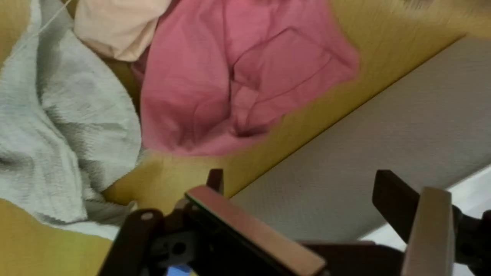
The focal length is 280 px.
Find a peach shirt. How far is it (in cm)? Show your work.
Location: (119, 27)
Opposite edges: (74, 31), (154, 31)
Apparent size = 154 - 74 = 80 px
True size: about 6.9 cm
Depth = focal length * true size / apparent size = 280 * 6.9 / 80 = 24.1 cm
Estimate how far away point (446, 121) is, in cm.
22.9
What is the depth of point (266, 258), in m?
0.078
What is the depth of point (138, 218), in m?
0.100
